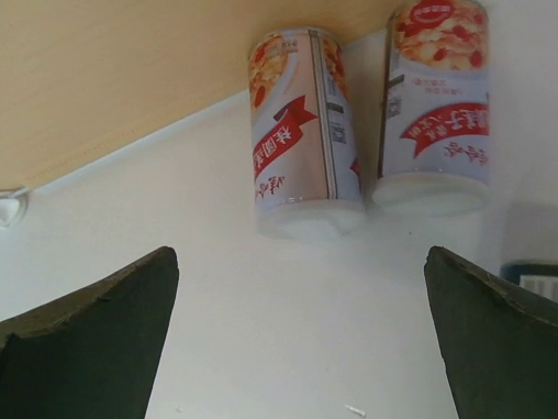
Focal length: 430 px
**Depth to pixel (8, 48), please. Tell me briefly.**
Around 22.7 centimeters.

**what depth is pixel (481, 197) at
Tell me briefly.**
Pixel (481, 197) sits about 22.8 centimeters away.

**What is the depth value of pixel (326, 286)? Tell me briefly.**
27.7 centimeters, roughly.

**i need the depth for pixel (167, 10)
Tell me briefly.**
Close to 23.9 centimeters.

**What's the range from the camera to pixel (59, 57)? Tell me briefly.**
24.3 centimeters.

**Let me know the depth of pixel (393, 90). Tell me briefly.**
Depth: 24.6 centimeters.

